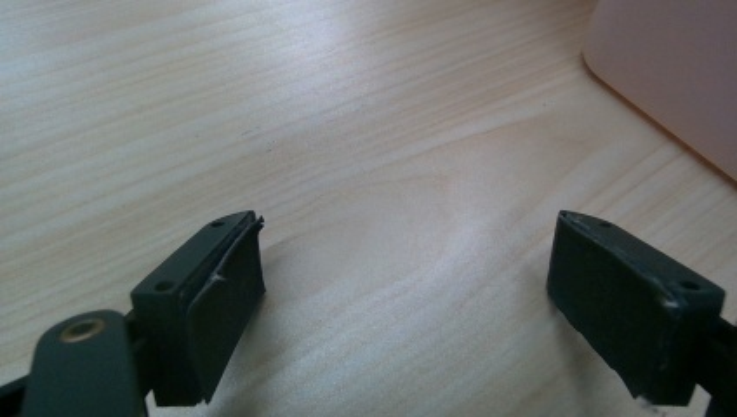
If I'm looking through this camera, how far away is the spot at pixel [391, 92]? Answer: Maybe 5.5 in.
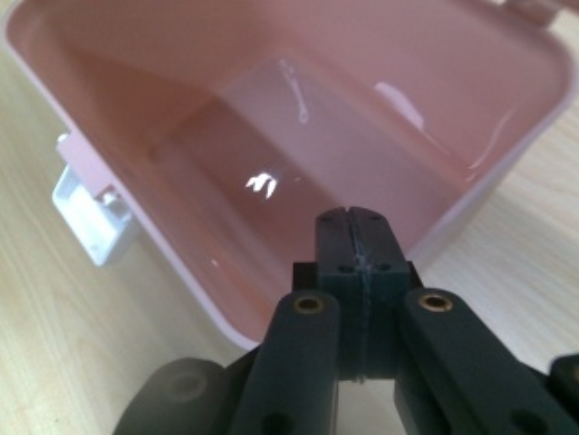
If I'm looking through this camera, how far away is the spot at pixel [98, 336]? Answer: Maybe 10.2 in.
